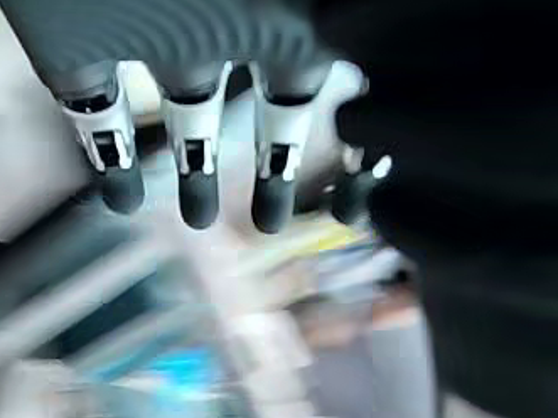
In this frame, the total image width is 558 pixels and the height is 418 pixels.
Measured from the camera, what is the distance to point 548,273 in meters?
0.063

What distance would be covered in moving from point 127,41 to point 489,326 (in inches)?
2.49

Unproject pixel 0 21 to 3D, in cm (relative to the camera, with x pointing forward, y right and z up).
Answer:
(42.8, -21.0, 13.8)

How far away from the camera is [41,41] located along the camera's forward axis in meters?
0.075

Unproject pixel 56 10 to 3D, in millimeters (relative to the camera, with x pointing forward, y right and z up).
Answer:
(70, -27, 24)

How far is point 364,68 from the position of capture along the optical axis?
0.241ft

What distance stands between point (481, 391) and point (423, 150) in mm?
41

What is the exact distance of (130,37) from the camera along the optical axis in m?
0.074

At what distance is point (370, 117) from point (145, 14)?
3.2 cm

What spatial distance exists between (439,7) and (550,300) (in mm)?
37

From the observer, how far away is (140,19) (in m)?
0.072

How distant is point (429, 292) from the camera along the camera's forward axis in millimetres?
82

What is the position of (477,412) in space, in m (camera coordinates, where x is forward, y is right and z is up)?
(0.084, 0.033, -0.034)

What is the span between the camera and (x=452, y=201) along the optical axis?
0.234 ft

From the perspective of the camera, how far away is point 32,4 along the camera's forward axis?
0.226 feet

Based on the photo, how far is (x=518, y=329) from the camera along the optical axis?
0.071 meters
